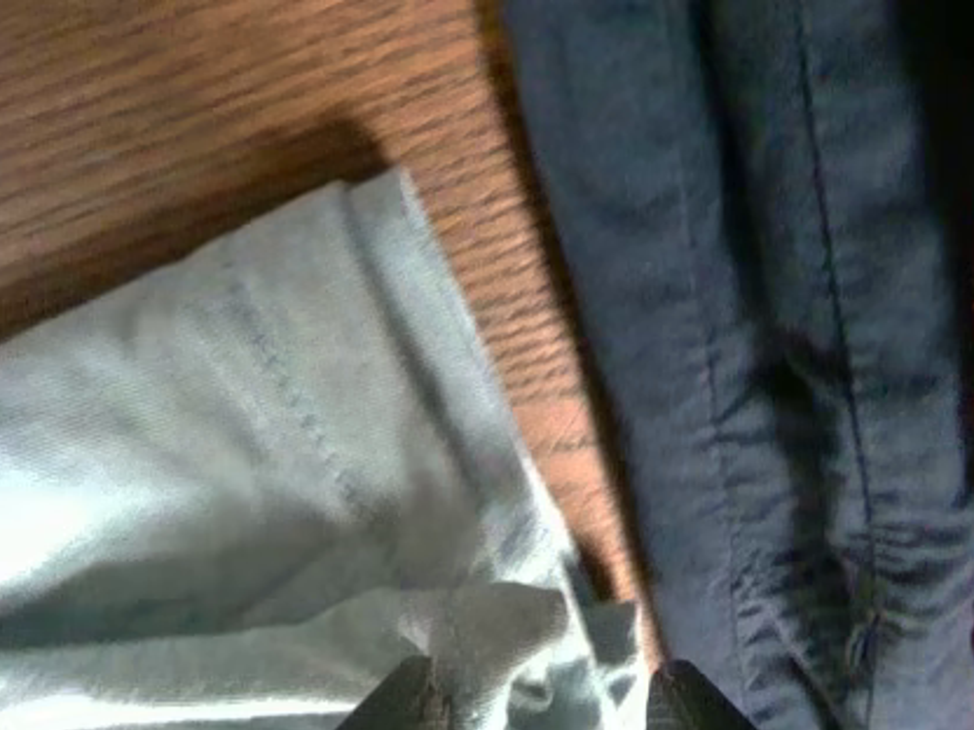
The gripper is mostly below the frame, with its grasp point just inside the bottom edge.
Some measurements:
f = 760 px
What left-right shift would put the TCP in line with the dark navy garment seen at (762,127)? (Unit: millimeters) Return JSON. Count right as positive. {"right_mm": 25}
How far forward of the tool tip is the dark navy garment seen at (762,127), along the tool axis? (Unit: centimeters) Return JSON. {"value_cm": 1.9}
